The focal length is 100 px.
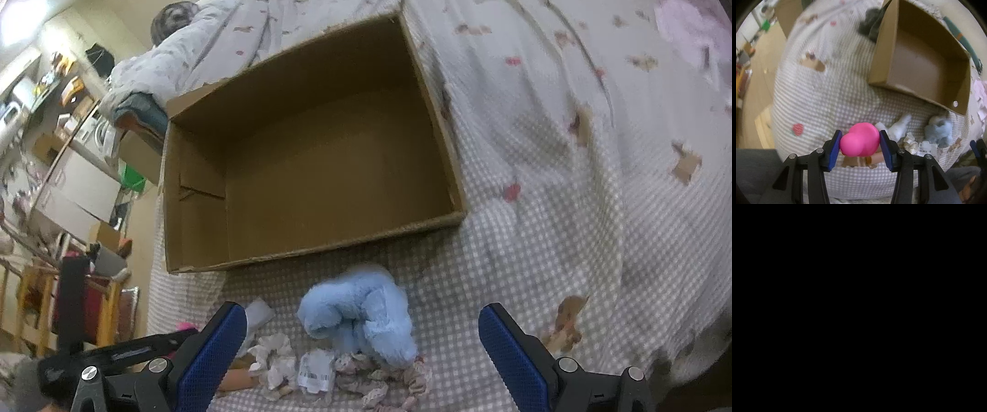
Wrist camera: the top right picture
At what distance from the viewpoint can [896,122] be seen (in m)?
0.177

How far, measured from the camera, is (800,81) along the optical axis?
0.528 feet

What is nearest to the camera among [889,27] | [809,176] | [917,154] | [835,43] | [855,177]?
[809,176]

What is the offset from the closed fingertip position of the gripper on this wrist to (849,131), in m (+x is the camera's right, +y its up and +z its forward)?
(-0.014, 0.003, -0.011)

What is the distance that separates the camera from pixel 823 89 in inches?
6.52

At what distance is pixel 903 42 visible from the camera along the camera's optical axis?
18.9 cm

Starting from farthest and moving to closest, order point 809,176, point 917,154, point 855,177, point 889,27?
point 917,154 > point 855,177 > point 889,27 > point 809,176

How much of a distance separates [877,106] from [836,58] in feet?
0.438

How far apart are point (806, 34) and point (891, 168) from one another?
327mm

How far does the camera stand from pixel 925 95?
0.213 metres

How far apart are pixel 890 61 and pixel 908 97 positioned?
0.379 ft

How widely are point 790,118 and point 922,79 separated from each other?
1.041 feet

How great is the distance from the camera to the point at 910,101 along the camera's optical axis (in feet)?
0.606

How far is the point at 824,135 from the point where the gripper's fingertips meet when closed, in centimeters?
6.8

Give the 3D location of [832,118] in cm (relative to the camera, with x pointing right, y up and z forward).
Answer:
(-4.8, -2.0, 16.0)

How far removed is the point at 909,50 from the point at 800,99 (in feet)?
0.906

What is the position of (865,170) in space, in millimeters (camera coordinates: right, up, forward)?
(9, -109, 141)

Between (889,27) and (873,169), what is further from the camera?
(873,169)

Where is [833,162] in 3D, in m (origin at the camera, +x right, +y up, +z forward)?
(-0.025, -0.052, 0.078)

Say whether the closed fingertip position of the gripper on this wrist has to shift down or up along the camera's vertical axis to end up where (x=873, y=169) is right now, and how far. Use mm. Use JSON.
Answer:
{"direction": "down", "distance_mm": 75}

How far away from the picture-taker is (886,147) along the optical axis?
0.087 metres

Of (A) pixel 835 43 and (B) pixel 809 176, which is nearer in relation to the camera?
(B) pixel 809 176

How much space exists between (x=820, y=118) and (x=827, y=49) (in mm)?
156

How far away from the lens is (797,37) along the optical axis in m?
0.187

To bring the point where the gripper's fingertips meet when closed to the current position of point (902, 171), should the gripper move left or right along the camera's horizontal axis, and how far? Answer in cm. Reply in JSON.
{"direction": "right", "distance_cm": 3.1}

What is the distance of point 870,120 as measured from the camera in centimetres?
16.8

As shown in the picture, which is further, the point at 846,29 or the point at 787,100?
the point at 846,29
